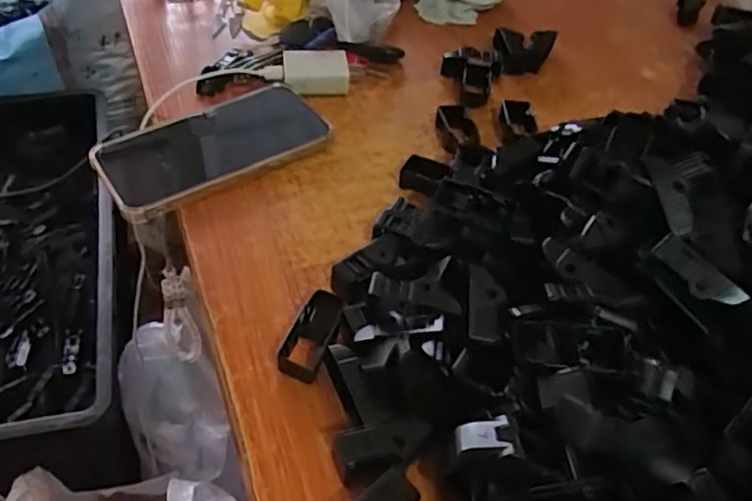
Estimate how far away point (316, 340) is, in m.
0.34
